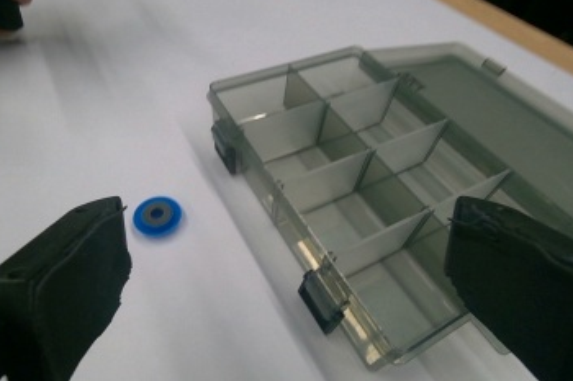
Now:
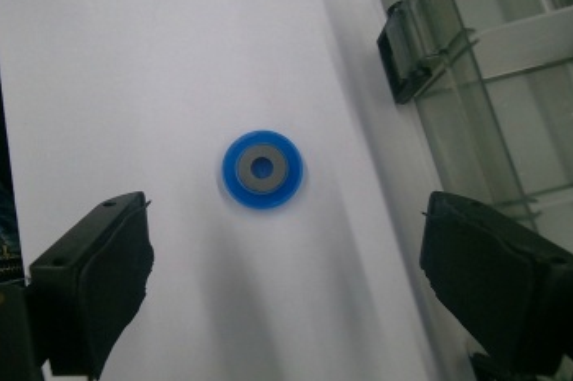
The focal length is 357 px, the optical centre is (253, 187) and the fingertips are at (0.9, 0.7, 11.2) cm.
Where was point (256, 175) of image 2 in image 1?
[153, 217]
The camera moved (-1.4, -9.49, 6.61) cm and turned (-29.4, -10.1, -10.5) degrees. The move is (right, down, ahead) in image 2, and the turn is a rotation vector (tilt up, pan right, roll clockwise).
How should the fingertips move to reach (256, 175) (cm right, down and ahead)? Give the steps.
Match in image 1: (153, 217)
Lens distortion: small
Corrected for the turn = (153, 217) rotated by (29.4, 10.1, 10.5) degrees = (226, 11)
Parallax in y = 11 - 175 = -164 px
Pixels from centre = 11 - 187 = -176 px
Depth = (focal length * move down - pixels from centre * move ahead) / parallax = (357 * (-9.49) - (-176) * 6.61) / (-164) = (-3387.93 - (-1163.36)) / (-164) = -2224.57 / (-164) = 13.6 cm
Right of the camera = (x - centre x) * depth / focal length = (256 - 253) * 13.6 / 357 = 0.1 cm
Down from the camera = (y - centre y) * depth / focal length = (175 - 187) * 13.6 / 357 = -0.5 cm
Offset = (right, down, depth) - fingertips = (0.1, -0.5, 13.6) - (0.9, 0.7, 11.2) = (-0.8, -1.2, 2.4) cm
If I closed now, would that point be between the fingertips? no
